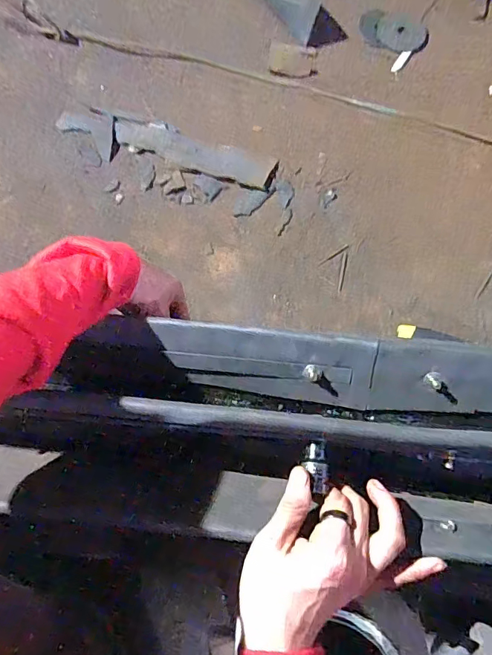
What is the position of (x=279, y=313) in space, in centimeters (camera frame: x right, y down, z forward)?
(5.2, -2.1, 69.7)

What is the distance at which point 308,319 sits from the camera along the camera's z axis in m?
0.695

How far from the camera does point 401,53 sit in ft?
2.593

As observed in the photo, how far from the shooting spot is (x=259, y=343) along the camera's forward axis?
0.395 metres

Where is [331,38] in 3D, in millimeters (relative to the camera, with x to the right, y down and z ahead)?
(150, -510, 794)

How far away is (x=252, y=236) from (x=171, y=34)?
420 millimetres

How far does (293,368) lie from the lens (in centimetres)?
39.8

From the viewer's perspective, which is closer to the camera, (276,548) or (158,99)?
(276,548)

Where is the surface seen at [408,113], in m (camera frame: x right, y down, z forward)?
(0.279, -0.367, 0.772)

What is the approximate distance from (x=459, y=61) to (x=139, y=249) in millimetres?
650

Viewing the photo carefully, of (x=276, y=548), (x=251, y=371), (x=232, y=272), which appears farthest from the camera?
(x=232, y=272)

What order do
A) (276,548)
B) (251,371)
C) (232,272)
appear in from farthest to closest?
(232,272) → (251,371) → (276,548)

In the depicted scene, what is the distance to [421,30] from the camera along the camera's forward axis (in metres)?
0.794

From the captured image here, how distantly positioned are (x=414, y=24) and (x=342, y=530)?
0.867 metres

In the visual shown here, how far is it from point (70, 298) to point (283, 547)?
23.6cm

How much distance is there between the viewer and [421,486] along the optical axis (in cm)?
39.0

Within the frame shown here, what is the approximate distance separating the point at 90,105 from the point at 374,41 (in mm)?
511

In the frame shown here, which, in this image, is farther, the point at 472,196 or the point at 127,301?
the point at 472,196

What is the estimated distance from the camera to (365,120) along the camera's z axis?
2.503ft

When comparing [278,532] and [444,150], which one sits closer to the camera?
[278,532]

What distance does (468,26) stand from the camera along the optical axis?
79.8 cm

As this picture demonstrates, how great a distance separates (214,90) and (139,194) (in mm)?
232

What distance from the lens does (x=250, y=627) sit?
299 millimetres
